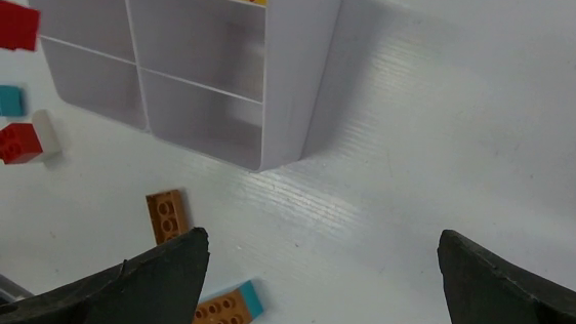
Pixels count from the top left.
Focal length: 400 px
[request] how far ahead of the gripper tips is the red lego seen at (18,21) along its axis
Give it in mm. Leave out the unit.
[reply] 91
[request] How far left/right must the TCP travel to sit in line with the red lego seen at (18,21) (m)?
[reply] 0.139 left
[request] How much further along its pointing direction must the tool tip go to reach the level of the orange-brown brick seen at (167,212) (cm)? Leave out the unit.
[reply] 13.8
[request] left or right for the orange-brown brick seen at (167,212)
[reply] left
